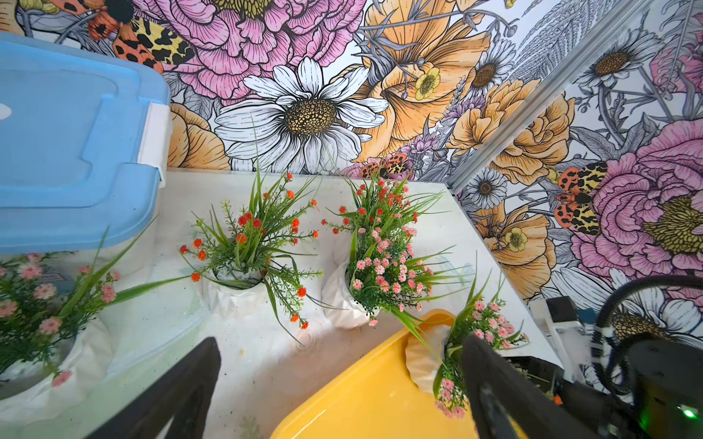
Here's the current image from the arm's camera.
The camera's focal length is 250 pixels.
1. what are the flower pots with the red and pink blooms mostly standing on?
a white tabletop
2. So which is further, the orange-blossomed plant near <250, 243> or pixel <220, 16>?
Pixel <220, 16>.
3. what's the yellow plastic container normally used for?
it's normally used for holding or carrying things.
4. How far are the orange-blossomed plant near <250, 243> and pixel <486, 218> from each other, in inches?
30.3 inches.
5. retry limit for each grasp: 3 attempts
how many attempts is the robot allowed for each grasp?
it's allowed 3 attempts for each grasp.
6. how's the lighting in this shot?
bright and fairly even
